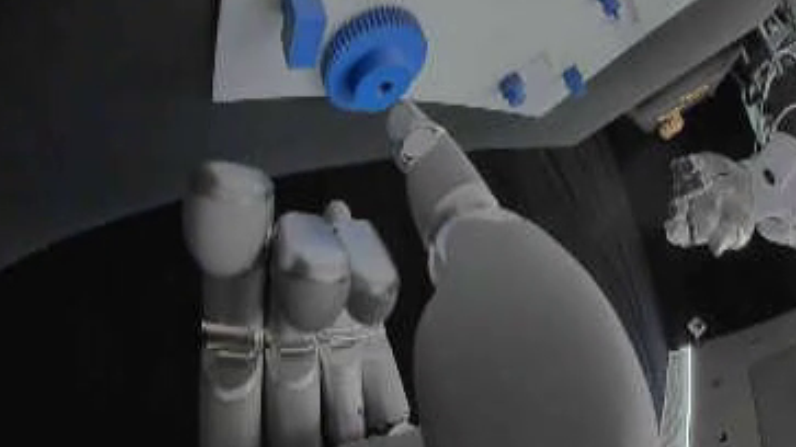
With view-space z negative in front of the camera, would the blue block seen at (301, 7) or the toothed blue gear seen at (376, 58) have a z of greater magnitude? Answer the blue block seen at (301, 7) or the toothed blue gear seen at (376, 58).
The toothed blue gear.
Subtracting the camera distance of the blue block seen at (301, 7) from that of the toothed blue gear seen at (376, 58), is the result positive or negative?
Positive.
